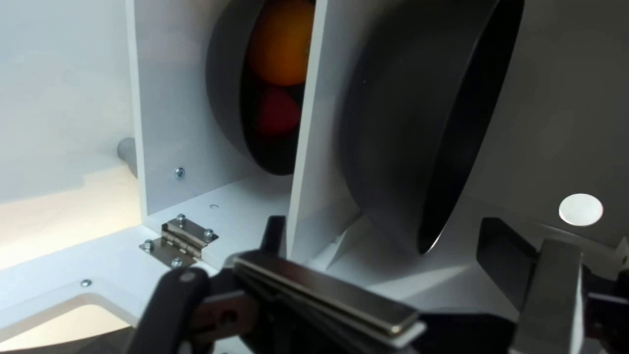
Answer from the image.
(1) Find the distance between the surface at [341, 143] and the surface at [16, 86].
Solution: approximately 22.9 cm
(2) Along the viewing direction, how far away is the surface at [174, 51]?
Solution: approximately 26.2 cm
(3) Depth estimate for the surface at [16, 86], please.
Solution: approximately 25.0 cm
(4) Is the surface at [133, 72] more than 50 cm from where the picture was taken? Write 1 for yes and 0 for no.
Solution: 0
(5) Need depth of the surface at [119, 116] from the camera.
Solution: approximately 31.7 cm
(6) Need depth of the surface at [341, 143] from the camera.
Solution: approximately 21.4 cm
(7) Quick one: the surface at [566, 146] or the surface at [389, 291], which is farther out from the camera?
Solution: the surface at [566, 146]
